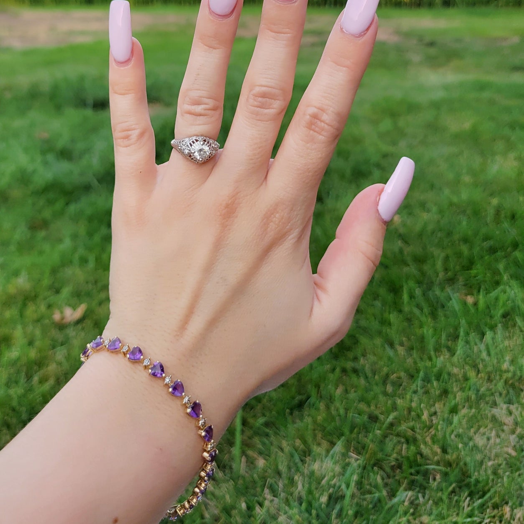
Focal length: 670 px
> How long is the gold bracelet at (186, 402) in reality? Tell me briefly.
close to 6.6 cm
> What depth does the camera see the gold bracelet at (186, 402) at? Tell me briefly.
24.9 cm from the camera.
